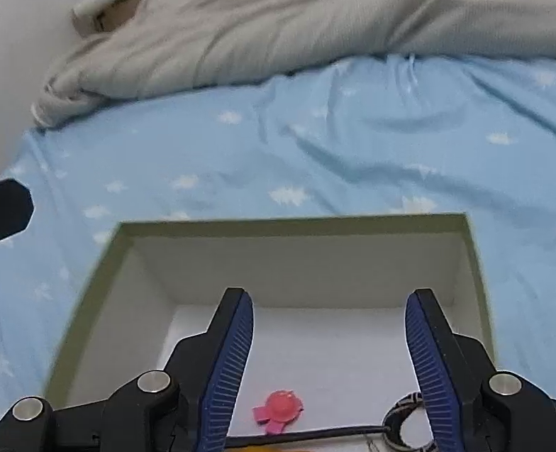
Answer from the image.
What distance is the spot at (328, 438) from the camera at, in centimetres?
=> Depth: 26.7cm.
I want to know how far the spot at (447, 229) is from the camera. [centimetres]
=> I'd estimate 24.5cm.
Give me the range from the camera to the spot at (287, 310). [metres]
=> It's about 0.342m away.
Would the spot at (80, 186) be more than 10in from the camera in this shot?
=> Yep
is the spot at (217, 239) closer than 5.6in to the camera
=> Nope
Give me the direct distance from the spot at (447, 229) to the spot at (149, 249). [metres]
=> The distance is about 0.207m.
